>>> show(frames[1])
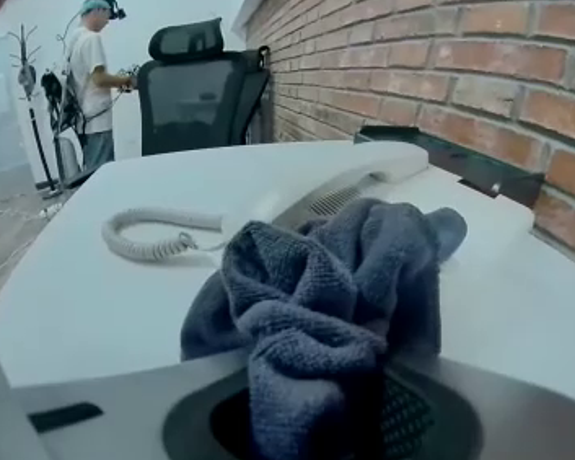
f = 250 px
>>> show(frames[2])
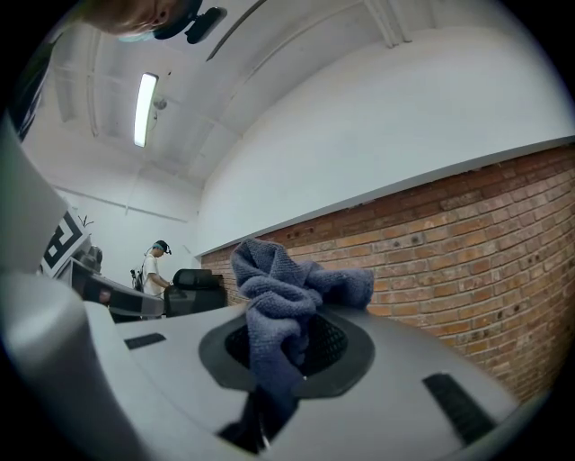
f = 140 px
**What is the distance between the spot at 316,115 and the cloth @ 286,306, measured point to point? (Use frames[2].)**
121.2 cm.

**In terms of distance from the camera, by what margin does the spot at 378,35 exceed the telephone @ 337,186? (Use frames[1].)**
26.0 cm.

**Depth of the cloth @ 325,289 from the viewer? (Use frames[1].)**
8.8 cm.

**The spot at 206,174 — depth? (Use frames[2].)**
266.3 cm.

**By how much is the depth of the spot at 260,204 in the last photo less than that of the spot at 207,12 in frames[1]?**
103.1 cm.

